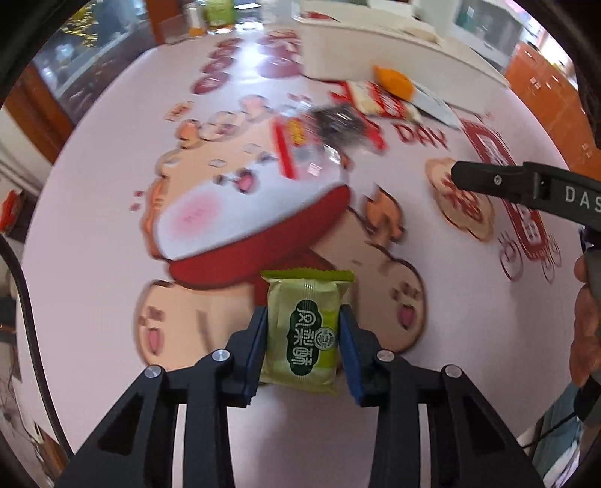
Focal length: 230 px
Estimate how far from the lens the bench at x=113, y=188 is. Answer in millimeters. Around 172mm.
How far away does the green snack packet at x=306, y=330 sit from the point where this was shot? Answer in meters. The green snack packet at x=306, y=330 sits about 0.103m away.
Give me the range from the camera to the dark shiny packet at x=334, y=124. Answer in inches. Its depth is about 6.7in.
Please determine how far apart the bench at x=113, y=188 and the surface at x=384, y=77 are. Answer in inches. Around 11.7in.
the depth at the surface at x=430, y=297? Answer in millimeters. I'd estimate 143mm.
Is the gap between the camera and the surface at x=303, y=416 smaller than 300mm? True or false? True.
